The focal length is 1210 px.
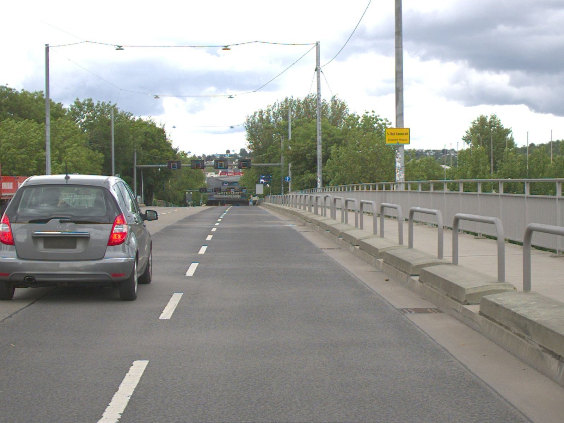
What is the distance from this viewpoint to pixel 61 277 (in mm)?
13834

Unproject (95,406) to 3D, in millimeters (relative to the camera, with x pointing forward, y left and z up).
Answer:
(8355, 1289, -1337)

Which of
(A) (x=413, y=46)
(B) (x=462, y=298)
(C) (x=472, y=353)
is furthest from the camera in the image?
(A) (x=413, y=46)

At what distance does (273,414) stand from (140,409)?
92cm

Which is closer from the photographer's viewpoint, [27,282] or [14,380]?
[14,380]

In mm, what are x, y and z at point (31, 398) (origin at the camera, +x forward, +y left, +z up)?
(8576, 1776, -1320)

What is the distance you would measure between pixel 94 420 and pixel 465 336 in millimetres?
5283

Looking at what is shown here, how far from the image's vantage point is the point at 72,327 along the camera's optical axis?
12.8 m

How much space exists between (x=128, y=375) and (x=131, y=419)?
1.76 metres

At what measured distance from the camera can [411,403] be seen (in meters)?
8.68

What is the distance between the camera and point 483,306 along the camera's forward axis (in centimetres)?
1305

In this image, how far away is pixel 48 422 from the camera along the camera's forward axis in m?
7.83

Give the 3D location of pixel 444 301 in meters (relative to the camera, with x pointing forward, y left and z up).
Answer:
(14.87, -2.00, -1.10)

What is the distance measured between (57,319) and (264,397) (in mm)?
5346

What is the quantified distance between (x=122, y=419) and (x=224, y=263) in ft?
50.4

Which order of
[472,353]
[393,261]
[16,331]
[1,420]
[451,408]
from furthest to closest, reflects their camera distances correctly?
[393,261]
[16,331]
[472,353]
[451,408]
[1,420]

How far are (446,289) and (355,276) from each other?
5345mm

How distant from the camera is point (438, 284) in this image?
50.9 ft

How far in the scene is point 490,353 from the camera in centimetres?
1112

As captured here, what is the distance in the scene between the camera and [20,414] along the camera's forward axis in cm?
802

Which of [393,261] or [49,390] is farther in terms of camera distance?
[393,261]

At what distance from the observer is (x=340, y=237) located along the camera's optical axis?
31.9m

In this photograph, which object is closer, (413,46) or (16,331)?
(16,331)
